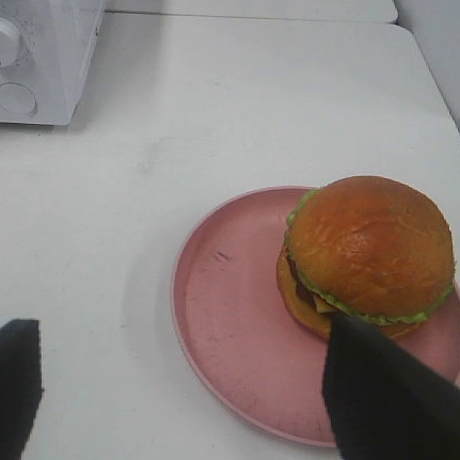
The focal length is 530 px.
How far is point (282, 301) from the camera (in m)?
0.41
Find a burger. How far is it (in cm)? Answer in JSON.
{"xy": [367, 253], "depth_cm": 31.9}
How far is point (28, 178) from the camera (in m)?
0.49
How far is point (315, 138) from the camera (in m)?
0.54
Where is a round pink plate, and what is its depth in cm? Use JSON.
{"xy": [255, 358], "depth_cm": 37.6}
